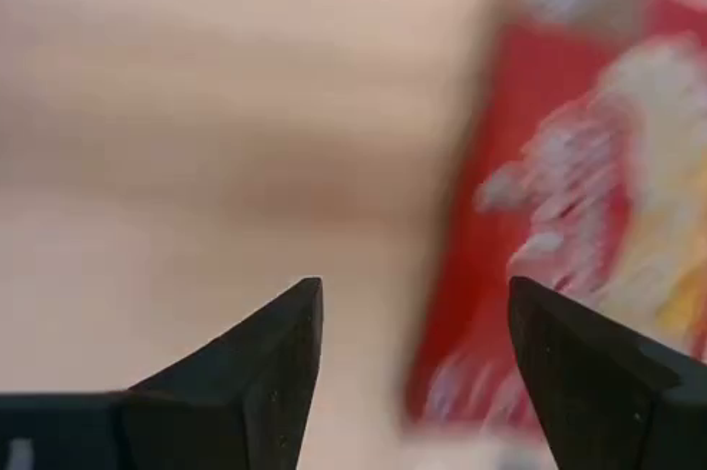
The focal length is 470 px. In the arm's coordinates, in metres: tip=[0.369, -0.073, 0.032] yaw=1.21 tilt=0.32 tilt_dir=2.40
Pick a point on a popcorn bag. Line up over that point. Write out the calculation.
Popcorn bag: at (611, 164)
Spot straight below the gripper: (396, 266)
Offset right in the image ≈ 0.075 m
Offset up in the image ≈ 0.033 m
Image right, in the arm's axes = (cos(yaw), sin(yaw)) = (cos(1.21), sin(1.21)) = (0.353, 0.936)
Image up, in the arm's axes = (-sin(yaw), cos(yaw)) = (-0.936, 0.353)
Move = offset right × image right + offset up × image up = 0.075 × (0.353, 0.936) + 0.033 × (-0.936, 0.353) = (-0.004, 0.082) m
New position = tip + move = (0.369, -0.073) + (-0.004, 0.082) = (0.365, 0.009) m
Distance to move = √((-0.004)² + 0.082²) = 0.082 m
Lined up before moving (within 0.02 m)? 0.082 ≥ 0.02, so no
